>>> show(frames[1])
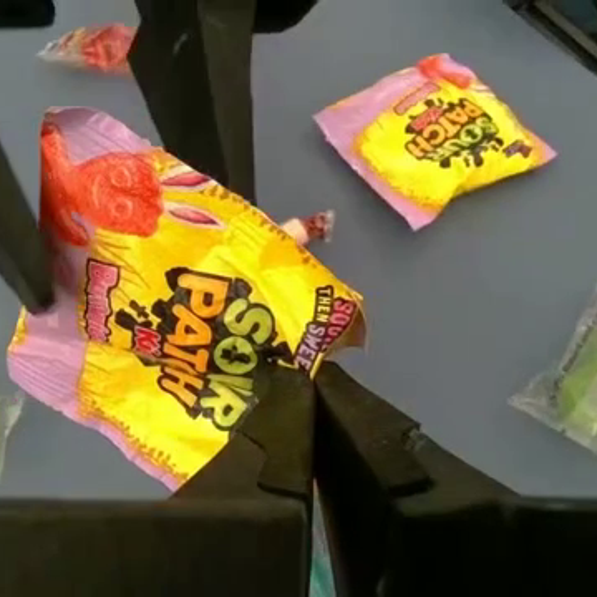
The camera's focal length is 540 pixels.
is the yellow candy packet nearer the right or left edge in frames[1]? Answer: Right
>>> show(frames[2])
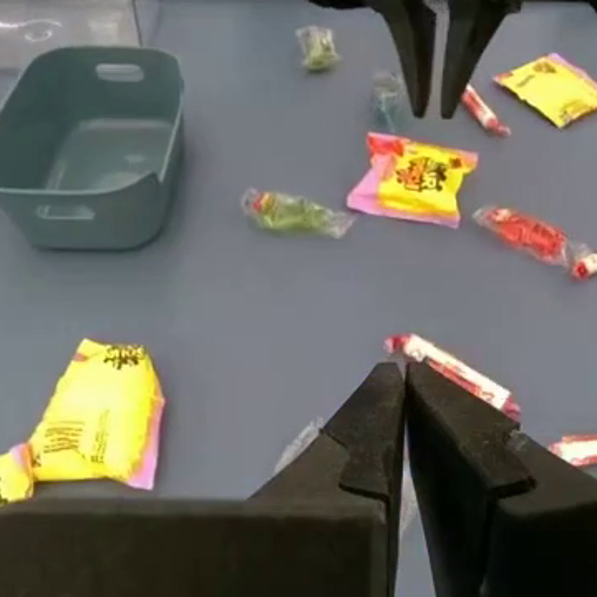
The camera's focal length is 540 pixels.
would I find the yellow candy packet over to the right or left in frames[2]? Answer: Left
